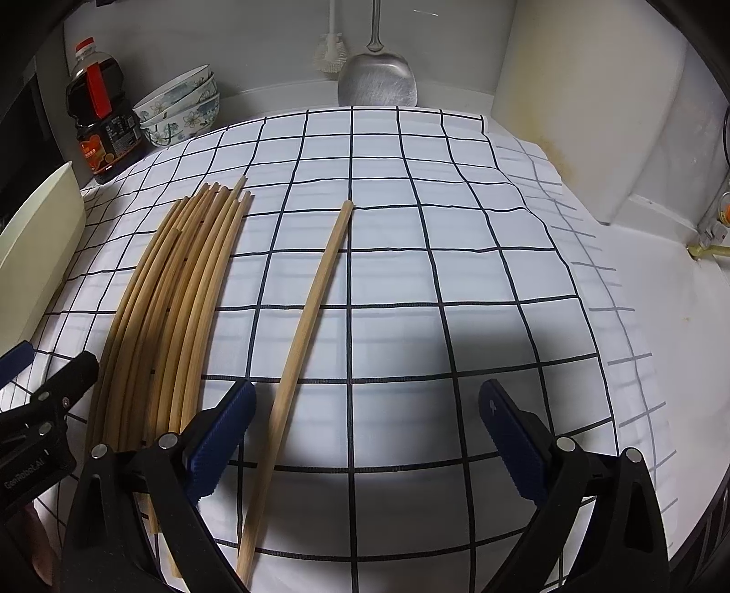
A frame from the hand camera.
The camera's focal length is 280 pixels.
The spot at x=541, y=353 is how far from the camera? Measure in inches. No need to be exact.
Answer: About 5 inches.
Measure the spot at x=235, y=360 to the spot at x=320, y=313, straight line. Measure in inches. No need to be exact.
Answer: About 2 inches.
Which of these two is further from the camera: the spot at x=179, y=288, the spot at x=435, y=399?
Answer: The spot at x=179, y=288.
Can you tell me which is farther away, the spot at x=564, y=244 or the spot at x=320, y=313?
Answer: The spot at x=564, y=244.
In the actual world, the spot at x=179, y=288 is how far from the spot at x=268, y=160? Measure in inches. No need to be exact.
Answer: About 6 inches.
What's the depth to the spot at x=268, y=160? Measure in inches. No need to be exact.
Answer: About 9 inches.
Depth reading at the spot at x=235, y=360? Measure in inches. No need to be exact.
Answer: About 5 inches.
Could you tell me how far apart the spot at x=564, y=244 and the spot at x=435, y=399 really are? Measure in inches. No need to be exact.
Answer: About 6 inches.
